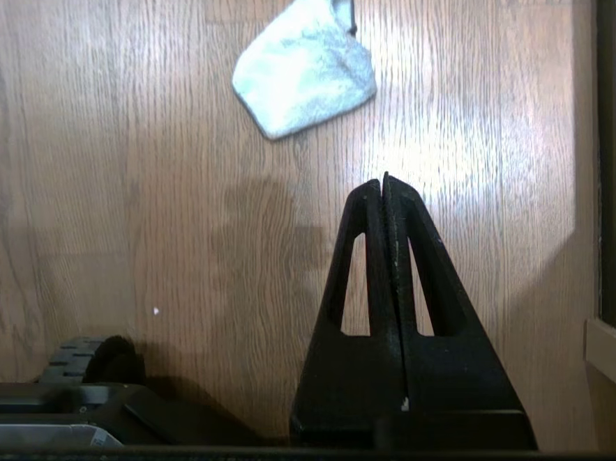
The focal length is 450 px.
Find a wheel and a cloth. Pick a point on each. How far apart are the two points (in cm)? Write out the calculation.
Wheel: at (87, 359), depth ~ 50.0 cm
Cloth: at (306, 63), depth ~ 53.1 cm
Gap in the image plane ~ 41.8 cm
Depth gap = 53.1 - 50.0 = 3.1 cm
Distance = sqrt(gap in the image plane**2 + depth gap**2) = sqrt(41.8**2 + 3.1**2) = 41.9 cm
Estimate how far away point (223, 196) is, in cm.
59.1
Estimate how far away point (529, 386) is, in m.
0.59
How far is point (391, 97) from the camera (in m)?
0.58
